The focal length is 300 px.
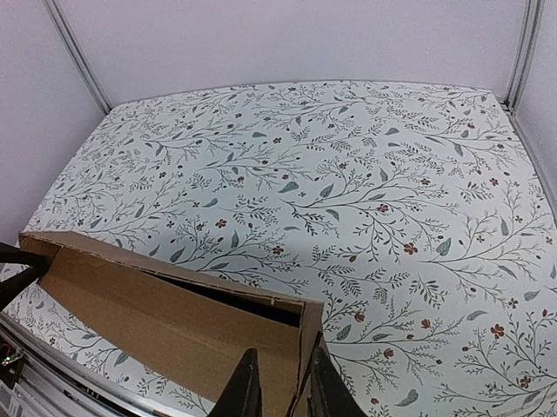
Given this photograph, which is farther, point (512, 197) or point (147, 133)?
point (147, 133)

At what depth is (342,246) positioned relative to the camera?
39.0 cm

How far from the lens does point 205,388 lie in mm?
143

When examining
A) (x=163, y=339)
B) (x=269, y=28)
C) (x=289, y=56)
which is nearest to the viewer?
(x=163, y=339)

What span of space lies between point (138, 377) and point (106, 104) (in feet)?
2.870

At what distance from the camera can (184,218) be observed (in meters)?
0.473

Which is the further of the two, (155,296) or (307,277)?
(307,277)

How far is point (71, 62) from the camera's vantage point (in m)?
0.687

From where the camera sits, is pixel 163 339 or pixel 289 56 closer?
pixel 163 339

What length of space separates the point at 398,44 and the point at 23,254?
2.387ft

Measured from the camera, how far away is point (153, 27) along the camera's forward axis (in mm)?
620

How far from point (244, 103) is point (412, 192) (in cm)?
43.2

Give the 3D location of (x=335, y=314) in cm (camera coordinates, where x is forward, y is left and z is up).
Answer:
(33.3, -6.6, -12.9)

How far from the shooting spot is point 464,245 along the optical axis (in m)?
0.350

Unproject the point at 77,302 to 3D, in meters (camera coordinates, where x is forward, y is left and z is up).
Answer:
(0.191, 0.161, -0.077)

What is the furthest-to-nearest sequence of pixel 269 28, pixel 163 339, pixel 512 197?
pixel 269 28
pixel 512 197
pixel 163 339

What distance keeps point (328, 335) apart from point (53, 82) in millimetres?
938

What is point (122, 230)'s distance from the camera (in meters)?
0.484

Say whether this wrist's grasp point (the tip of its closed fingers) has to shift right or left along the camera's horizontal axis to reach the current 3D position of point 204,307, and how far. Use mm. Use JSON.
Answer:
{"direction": "left", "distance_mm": 48}

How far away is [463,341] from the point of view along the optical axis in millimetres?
275

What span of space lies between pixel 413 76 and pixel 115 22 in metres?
0.787

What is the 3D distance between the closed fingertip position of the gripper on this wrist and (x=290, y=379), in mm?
65

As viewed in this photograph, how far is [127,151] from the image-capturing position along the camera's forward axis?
64.3 centimetres

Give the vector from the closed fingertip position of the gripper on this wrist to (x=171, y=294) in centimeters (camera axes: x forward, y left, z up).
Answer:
(8.9, 7.3, -0.5)

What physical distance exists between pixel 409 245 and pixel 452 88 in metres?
0.456

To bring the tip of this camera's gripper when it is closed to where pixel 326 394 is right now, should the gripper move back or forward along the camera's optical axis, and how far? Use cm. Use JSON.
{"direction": "back", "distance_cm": 2.9}

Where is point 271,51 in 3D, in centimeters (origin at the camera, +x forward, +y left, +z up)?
(63.9, 2.1, 36.8)
